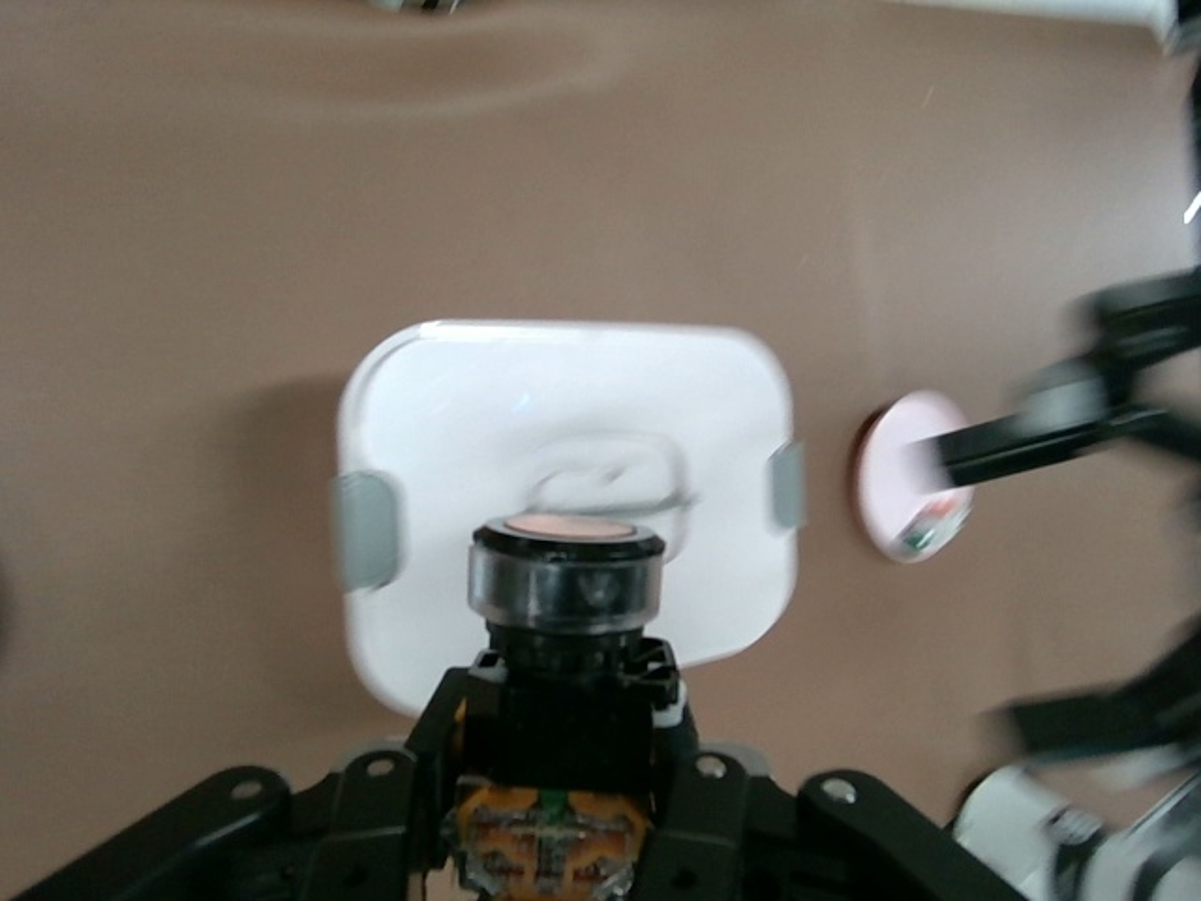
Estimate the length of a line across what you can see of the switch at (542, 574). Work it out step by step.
Actual size: about 3.6 cm
Edges: (468, 569), (661, 583)
Size in the image = sqrt((661 - 468)^2 + (583 - 569)^2) = 194 px
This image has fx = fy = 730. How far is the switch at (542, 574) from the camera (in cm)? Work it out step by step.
Depth = focal length * actual size / size in the image = 730 * 3.6 / 194 = 13.5 cm
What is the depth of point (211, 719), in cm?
51.3
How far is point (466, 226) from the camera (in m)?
0.592
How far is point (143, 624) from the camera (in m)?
0.491
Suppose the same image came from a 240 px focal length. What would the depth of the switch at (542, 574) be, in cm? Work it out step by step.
Depth = focal length * actual size / size in the image = 240 * 3.6 / 194 = 4.5 cm
